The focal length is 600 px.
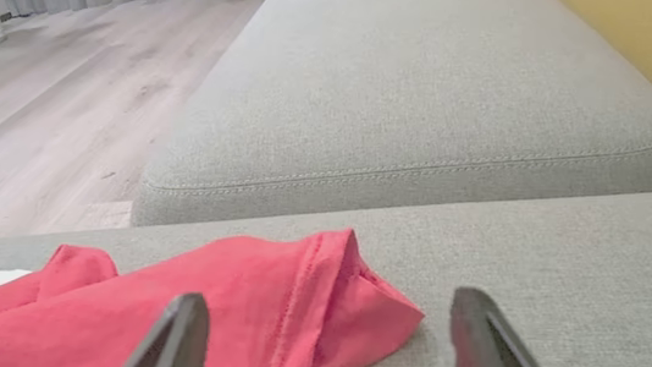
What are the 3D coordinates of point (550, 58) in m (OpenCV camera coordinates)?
(0.245, -0.136, 0.683)

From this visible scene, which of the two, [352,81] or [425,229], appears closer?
[425,229]

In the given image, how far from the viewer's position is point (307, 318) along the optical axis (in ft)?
0.803

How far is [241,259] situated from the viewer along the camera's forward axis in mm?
254

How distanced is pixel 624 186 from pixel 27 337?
480mm

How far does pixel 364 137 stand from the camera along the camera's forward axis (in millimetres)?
576

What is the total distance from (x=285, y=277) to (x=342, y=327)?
33mm

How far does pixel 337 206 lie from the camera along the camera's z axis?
0.552 m

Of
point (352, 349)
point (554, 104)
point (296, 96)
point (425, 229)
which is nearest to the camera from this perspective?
point (352, 349)

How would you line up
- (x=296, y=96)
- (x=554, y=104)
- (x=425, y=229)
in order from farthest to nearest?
1. (x=296, y=96)
2. (x=554, y=104)
3. (x=425, y=229)

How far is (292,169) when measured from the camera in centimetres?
56.7

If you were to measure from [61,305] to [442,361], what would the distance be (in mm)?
167

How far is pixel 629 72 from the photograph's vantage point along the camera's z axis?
0.652m

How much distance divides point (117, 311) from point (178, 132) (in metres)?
0.432

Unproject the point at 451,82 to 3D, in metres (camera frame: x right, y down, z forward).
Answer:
(0.128, -0.102, 0.636)

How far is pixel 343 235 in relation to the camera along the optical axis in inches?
10.82

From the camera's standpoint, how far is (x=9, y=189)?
58.30 inches

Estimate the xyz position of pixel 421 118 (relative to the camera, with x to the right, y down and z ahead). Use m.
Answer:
(0.091, -0.061, 0.587)

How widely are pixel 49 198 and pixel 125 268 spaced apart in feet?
3.768

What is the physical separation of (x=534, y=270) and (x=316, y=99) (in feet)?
1.233

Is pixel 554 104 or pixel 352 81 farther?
pixel 352 81

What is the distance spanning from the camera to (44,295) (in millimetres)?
271
